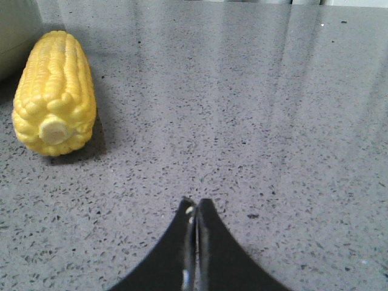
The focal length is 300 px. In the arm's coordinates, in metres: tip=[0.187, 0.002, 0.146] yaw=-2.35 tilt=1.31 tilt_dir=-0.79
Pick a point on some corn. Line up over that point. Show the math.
Corn: at (56, 92)
Going straight down, the gripper lands at: (198, 272)
Offset right in the picture ≈ -0.079 m
Offset up in the picture ≈ 0.083 m
Picture right, in the arm's axes = (cos(yaw), sin(yaw)) = (cos(-2.35), sin(-2.35)) = (-0.703, -0.711)
Picture up, in the arm's axes = (-sin(yaw), cos(yaw)) = (0.711, -0.703)
Move = offset right × picture right + offset up × picture up = -0.079 × (-0.703, -0.711) + 0.083 × (0.711, -0.703) = (0.115, -0.002) m
New position = tip + move = (0.187, 0.002) + (0.115, -0.002) = (0.302, 0.000) m
Distance to move = √(0.115² + (-0.002)²) = 0.115 m
Lined up before moving (within 0.02 m)? 0.115 ≥ 0.02, so no
